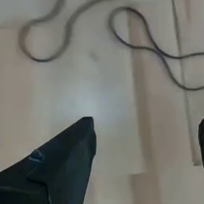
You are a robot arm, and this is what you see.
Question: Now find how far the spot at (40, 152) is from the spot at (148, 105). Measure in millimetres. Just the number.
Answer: 168

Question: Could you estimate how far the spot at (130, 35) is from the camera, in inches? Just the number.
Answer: 9.4

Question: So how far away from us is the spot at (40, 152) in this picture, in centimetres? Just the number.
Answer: 7.6

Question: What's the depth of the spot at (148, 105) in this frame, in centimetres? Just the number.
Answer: 23.3

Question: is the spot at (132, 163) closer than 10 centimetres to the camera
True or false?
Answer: False.

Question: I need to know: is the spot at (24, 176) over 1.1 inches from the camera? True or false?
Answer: True.

